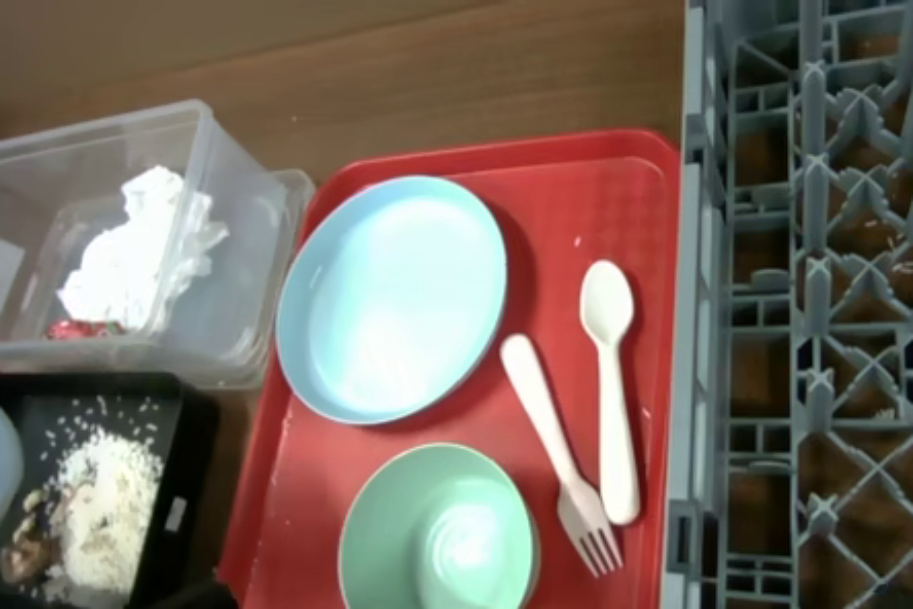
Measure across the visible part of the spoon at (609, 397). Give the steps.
Real size: about 15.9 cm
Endpoints: (605, 260), (613, 521)
Apparent size = sqrt((613 - 605)^2 + (521 - 260)^2) = 261 px
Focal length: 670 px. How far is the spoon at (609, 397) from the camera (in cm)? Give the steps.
Depth = focal length * real size / apparent size = 670 * 15.9 / 261 = 40.8 cm
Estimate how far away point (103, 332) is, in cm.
54.5
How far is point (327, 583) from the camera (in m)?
0.43
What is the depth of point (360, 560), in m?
0.38
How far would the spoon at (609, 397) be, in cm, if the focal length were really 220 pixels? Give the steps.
Depth = focal length * real size / apparent size = 220 * 15.9 / 261 = 13.4 cm
